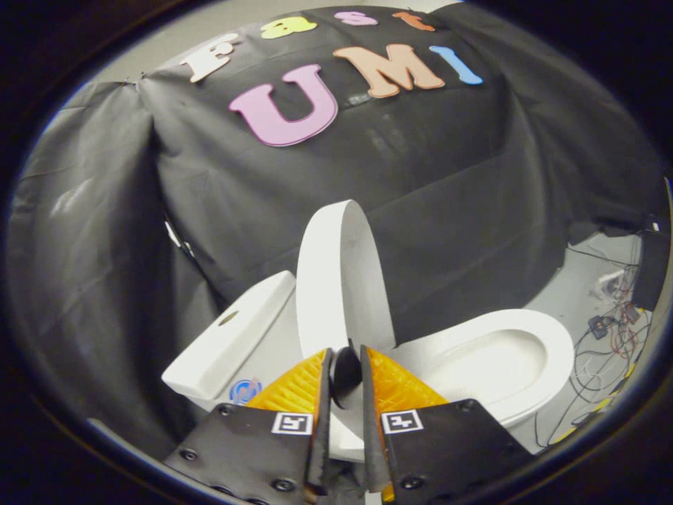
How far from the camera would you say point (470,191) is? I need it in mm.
654 millimeters
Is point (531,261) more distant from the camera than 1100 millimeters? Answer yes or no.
No
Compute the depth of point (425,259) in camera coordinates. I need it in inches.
26.8 inches
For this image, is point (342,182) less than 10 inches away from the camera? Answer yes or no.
No
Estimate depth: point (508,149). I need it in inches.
24.7 inches
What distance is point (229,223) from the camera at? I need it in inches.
23.8 inches
